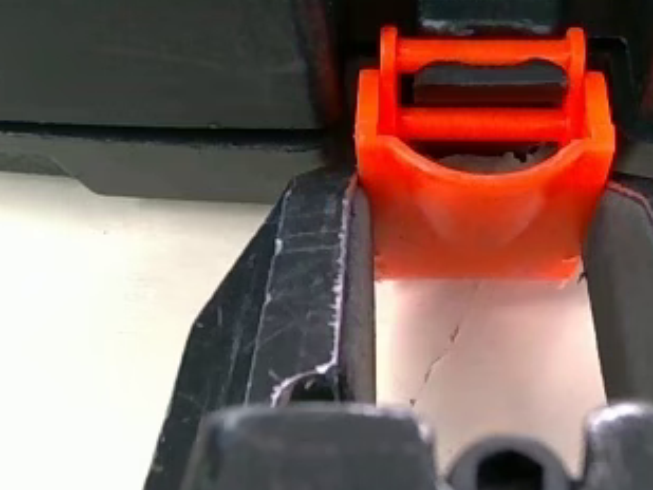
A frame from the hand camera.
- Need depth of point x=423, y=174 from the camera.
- 0.088 m.
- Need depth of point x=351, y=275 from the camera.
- 0.077 m.
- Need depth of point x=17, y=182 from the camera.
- 0.136 m.
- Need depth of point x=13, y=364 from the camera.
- 0.125 m.
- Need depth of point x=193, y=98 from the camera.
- 0.092 m.
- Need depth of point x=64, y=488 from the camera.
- 0.117 m.
